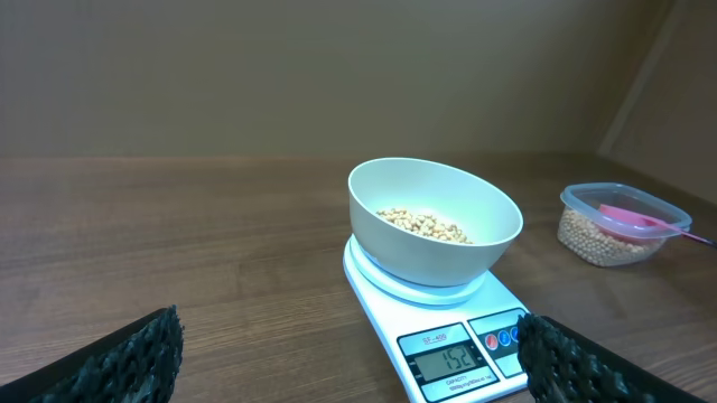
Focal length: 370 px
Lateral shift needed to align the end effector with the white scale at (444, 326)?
Roughly 7.3 cm to the right.
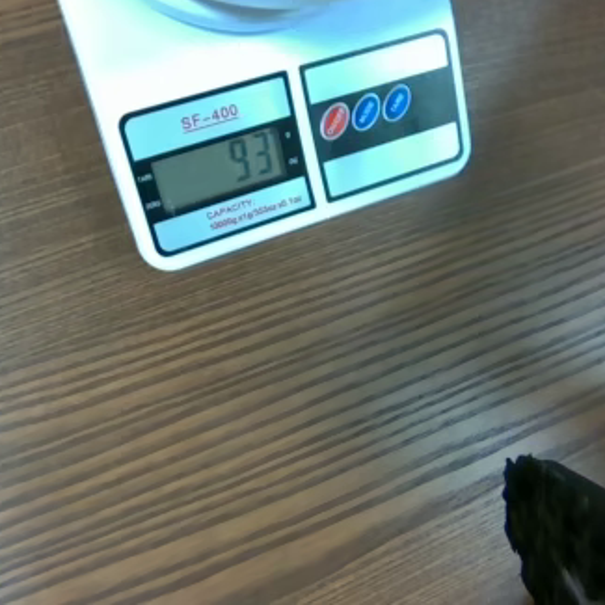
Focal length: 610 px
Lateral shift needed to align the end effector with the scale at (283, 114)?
Roughly 1.7 cm to the right.
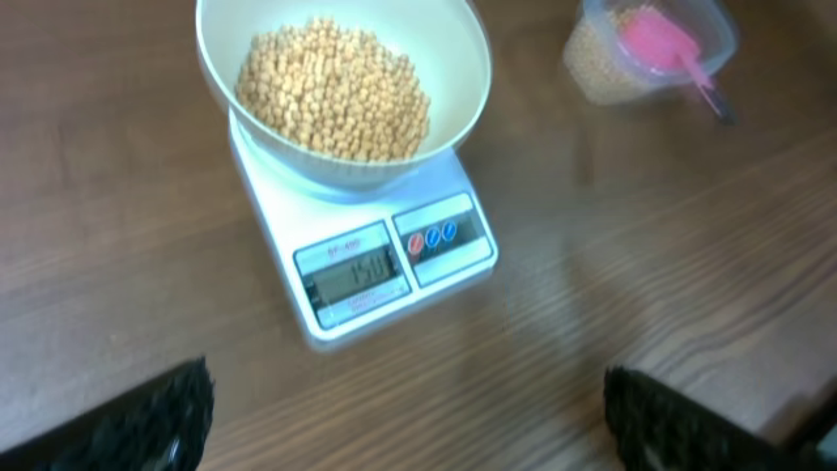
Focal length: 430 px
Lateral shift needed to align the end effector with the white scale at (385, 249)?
Roughly 2.3 cm to the left.
